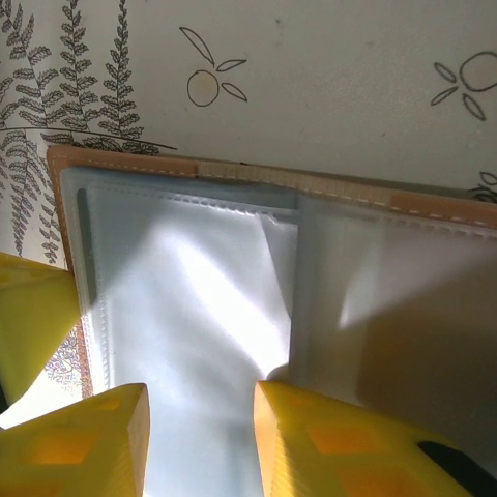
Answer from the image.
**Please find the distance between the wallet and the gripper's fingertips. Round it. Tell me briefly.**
Distance is 3 cm.

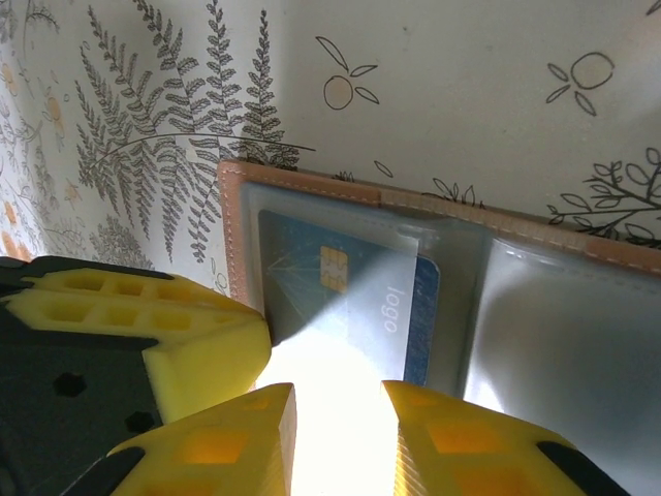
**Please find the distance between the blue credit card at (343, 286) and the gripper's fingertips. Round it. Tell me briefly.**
Distance is 3 cm.

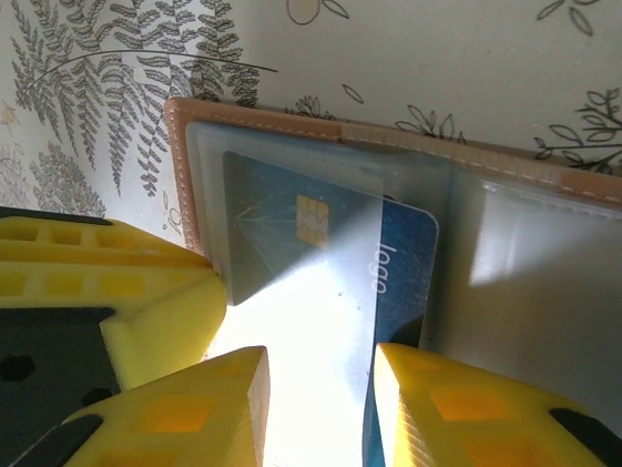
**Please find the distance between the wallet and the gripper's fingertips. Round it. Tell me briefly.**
Distance is 5 cm.

